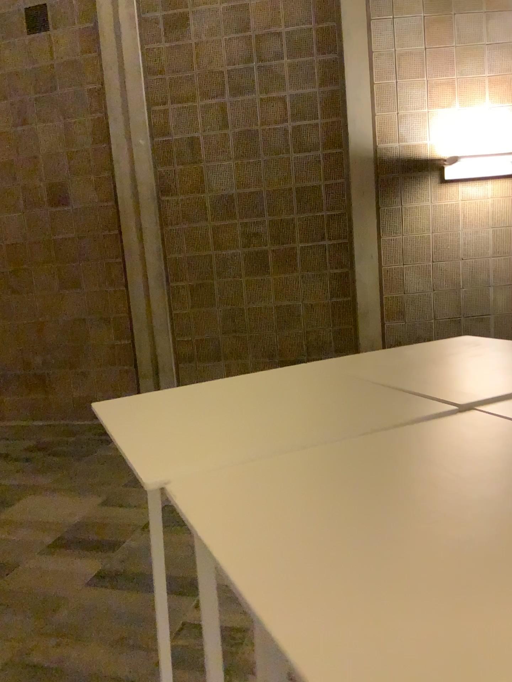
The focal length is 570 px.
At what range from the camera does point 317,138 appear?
15.8ft

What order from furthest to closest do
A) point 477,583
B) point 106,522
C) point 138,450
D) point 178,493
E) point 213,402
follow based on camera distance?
point 106,522 → point 213,402 → point 138,450 → point 178,493 → point 477,583

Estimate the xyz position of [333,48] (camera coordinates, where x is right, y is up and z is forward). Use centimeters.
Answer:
(65, 237, 471)

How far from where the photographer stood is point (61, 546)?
311 cm

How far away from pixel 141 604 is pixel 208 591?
1.55 metres

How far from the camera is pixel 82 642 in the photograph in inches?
90.4

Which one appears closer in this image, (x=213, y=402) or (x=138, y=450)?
(x=138, y=450)

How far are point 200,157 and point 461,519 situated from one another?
471 cm

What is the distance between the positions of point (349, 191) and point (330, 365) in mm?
3633

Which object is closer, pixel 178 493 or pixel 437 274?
pixel 178 493

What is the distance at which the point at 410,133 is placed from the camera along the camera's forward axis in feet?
16.1

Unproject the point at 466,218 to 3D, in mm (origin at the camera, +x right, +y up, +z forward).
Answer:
(1843, 1002, 4930)

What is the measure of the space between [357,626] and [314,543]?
144 millimetres

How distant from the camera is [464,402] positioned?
1094 millimetres

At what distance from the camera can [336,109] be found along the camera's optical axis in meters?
4.77

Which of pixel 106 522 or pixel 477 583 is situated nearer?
pixel 477 583

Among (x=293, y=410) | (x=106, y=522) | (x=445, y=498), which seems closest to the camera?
(x=445, y=498)

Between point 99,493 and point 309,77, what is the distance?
3694 millimetres

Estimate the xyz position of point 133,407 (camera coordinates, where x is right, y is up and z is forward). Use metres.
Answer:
(-0.28, -0.17, 1.29)

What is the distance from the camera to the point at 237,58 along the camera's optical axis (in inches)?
189

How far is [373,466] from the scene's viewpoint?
83 cm

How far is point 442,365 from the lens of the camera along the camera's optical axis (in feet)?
4.67

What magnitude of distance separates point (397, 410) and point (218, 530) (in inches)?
20.7
